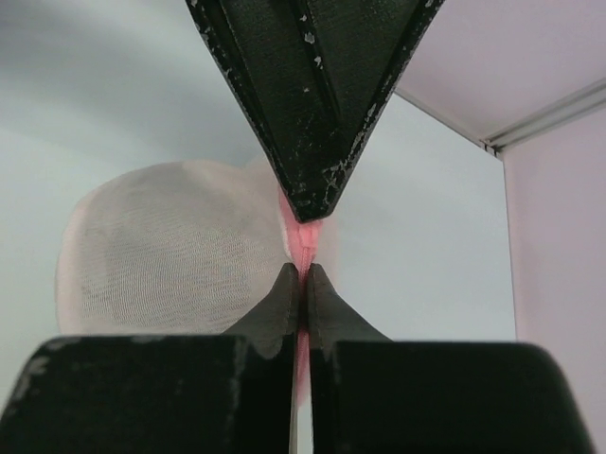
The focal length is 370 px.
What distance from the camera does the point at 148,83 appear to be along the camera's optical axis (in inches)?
14.01

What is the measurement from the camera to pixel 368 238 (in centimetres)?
44.7

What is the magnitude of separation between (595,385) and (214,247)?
0.505 meters

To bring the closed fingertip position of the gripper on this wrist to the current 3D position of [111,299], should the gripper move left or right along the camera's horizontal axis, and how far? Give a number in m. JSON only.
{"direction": "left", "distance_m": 0.138}

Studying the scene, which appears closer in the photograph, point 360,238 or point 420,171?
point 360,238

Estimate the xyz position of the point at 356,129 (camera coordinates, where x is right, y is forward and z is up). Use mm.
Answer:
(16, 109, 28)

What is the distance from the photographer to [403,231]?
0.481 metres

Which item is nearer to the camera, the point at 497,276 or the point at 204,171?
the point at 204,171

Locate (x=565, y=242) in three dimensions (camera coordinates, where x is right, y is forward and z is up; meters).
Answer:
(0.396, 0.544, -0.026)

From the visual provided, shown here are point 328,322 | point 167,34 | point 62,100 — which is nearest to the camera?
point 328,322

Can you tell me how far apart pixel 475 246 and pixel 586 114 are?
11.14 inches

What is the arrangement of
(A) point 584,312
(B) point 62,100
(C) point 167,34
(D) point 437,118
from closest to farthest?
(B) point 62,100 → (C) point 167,34 → (A) point 584,312 → (D) point 437,118

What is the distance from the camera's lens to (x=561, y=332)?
1.673 feet

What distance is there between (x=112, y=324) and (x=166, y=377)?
272mm

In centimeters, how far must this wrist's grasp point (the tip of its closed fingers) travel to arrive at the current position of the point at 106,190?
22.8

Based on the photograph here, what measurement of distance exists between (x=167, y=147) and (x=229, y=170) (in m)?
0.061

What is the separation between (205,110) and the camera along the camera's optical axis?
14.97 inches

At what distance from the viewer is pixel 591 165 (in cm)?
54.7

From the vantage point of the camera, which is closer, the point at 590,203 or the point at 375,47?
the point at 375,47

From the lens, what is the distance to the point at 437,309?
1.555ft

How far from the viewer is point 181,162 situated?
348 millimetres

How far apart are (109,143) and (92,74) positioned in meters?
0.067

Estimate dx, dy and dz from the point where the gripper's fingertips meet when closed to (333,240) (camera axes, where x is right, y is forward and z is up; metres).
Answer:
(0.038, 0.270, 0.000)

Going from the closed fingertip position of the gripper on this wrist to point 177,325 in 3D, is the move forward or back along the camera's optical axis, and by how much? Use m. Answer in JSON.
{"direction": "forward", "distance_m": 0.135}

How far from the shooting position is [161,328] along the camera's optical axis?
27.9cm

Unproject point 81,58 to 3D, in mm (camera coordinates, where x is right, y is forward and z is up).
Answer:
(-194, 330, 149)

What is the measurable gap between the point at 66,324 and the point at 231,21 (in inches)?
10.12
